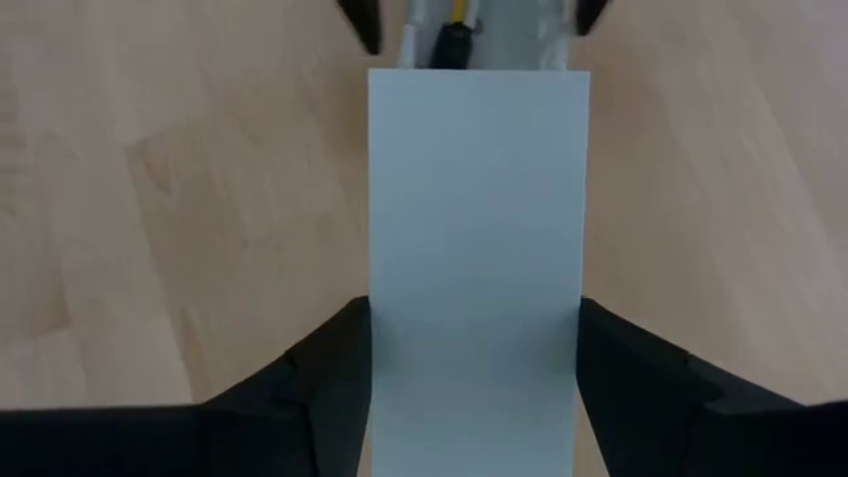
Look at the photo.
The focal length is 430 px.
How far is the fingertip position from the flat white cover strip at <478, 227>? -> 2.5 cm
